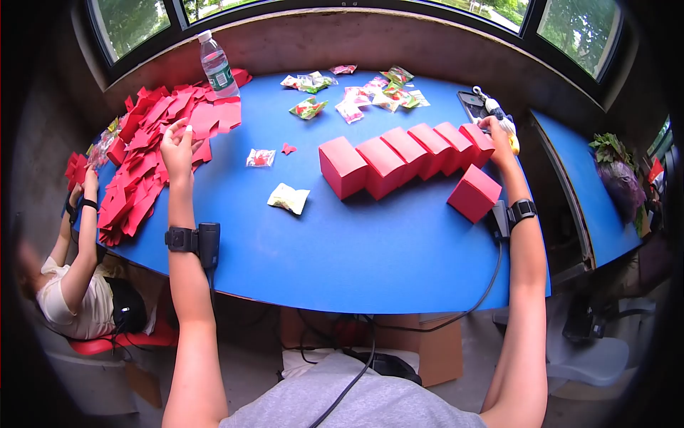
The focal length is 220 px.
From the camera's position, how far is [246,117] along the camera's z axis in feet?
1.532

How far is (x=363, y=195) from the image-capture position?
0.366 meters

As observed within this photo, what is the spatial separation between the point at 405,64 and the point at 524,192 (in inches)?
18.78

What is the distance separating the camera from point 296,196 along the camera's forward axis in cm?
35.1

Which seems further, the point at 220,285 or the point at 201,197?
the point at 201,197

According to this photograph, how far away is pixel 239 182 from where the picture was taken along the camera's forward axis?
0.380 m

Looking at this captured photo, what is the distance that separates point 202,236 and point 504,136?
22.73 inches

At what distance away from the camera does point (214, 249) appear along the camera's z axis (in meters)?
0.293

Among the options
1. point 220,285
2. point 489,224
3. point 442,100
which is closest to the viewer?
point 220,285

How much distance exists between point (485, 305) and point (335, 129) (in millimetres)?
435

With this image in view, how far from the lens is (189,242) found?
273 mm

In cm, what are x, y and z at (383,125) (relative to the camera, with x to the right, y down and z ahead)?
(8.3, -16.8, 44.9)

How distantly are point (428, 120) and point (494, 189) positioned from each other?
24.2 centimetres

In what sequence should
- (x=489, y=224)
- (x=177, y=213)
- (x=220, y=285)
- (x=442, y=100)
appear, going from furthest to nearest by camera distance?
(x=442, y=100)
(x=489, y=224)
(x=220, y=285)
(x=177, y=213)

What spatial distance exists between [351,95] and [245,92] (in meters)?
0.297

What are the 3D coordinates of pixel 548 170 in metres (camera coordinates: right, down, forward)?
(1.393, -0.222, 1.007)

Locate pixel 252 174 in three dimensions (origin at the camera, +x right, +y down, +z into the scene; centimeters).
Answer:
(-17.5, -5.4, 39.0)

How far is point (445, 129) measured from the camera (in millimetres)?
348

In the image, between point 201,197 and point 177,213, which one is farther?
point 201,197

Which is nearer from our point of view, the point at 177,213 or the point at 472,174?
the point at 177,213

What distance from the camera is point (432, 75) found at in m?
0.551

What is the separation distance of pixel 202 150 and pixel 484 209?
0.567 metres

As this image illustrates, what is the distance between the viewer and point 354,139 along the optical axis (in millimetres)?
430
